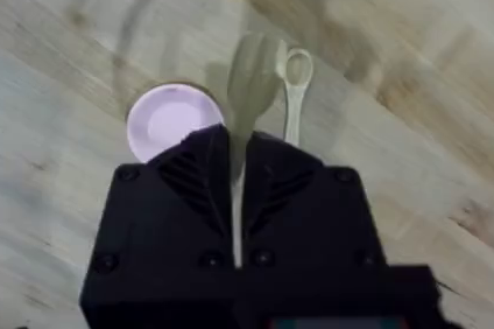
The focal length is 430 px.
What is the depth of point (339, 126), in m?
0.365
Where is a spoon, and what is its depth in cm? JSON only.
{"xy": [297, 95], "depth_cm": 35.0}
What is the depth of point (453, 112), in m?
0.366
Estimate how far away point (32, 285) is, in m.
0.397
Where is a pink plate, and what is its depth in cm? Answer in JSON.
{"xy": [169, 119], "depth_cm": 34.8}
